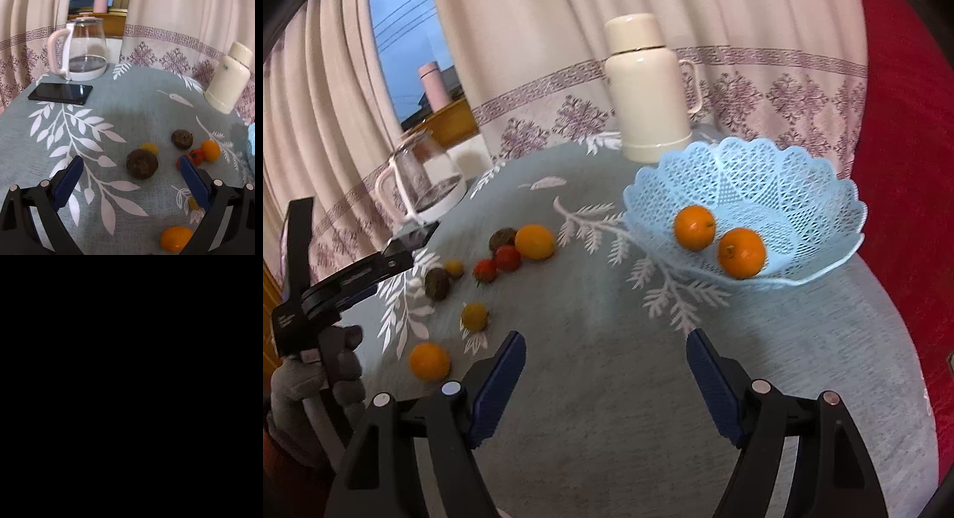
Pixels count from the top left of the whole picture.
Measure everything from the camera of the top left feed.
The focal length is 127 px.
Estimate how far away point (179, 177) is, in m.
0.174
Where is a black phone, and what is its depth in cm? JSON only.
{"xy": [60, 93], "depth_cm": 26.8}
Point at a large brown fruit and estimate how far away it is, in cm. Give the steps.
Location: (142, 166)
Endpoints: (126, 167), (157, 160)
Apparent span = sqrt((157 - 126)^2 + (167 - 160)^2) = 32 px
Real span ≈ 4.3 cm
Depth = focal length * real span / apparent span = 127 * 4.3 / 32 = 17.1 cm
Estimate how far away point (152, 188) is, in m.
0.159
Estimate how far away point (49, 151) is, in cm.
17.0
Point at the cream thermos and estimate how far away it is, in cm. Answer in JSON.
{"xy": [228, 78], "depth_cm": 28.9}
